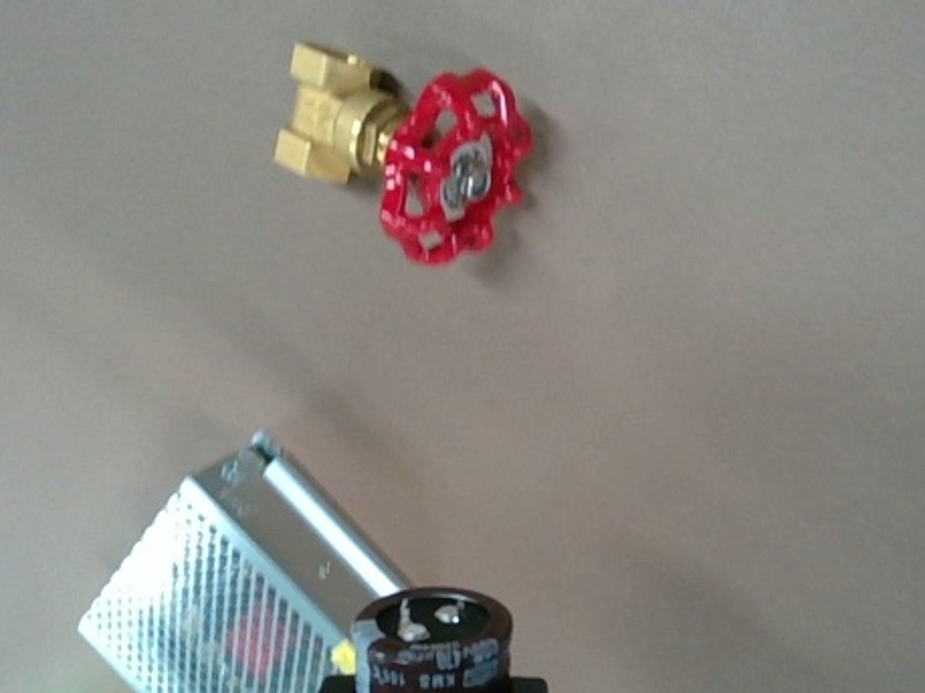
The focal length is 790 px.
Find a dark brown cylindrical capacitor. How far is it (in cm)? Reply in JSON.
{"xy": [431, 645], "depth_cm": 14.1}
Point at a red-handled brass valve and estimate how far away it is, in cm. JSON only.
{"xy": [445, 156], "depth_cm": 19.4}
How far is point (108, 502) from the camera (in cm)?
34.8
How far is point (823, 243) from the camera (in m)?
0.208
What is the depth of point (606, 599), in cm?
27.2
